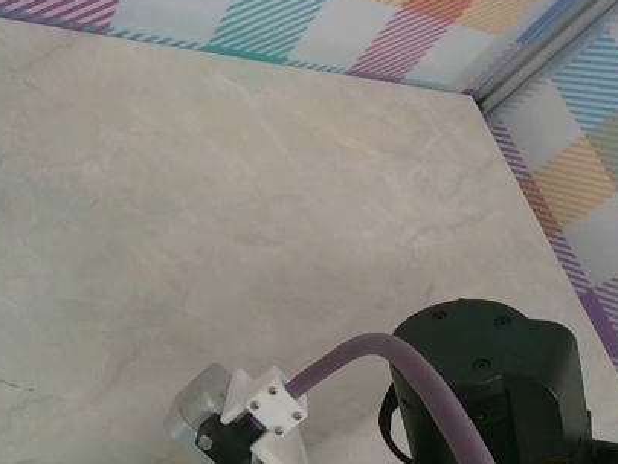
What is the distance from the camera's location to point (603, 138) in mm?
718

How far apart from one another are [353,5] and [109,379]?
410 mm

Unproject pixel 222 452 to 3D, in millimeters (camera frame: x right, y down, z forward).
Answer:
(-33, 85, 229)

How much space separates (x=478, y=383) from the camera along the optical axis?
0.644 ft

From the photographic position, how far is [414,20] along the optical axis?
0.634 metres

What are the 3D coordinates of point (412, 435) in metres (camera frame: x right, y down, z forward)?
(0.040, 0.080, 0.227)

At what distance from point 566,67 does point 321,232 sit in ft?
1.507

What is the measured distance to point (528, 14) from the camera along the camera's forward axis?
701mm

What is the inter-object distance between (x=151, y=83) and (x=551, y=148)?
1.731 ft

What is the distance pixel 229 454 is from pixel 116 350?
15.1 cm

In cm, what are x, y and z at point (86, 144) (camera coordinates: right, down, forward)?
(-14.9, -5.8, 42.0)

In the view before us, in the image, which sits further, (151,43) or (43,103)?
(151,43)

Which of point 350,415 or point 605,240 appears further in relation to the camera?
point 605,240

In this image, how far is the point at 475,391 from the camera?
19.7 cm

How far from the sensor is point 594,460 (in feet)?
0.768

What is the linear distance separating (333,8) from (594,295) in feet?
1.557

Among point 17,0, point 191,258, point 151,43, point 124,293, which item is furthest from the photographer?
point 151,43

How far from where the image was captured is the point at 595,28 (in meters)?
0.711

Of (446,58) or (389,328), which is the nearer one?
(389,328)

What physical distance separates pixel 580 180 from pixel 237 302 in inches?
20.66

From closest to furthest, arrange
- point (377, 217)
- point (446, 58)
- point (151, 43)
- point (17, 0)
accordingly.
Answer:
point (17, 0) → point (151, 43) → point (377, 217) → point (446, 58)

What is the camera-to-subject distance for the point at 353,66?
2.178 ft

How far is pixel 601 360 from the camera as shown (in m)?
0.635
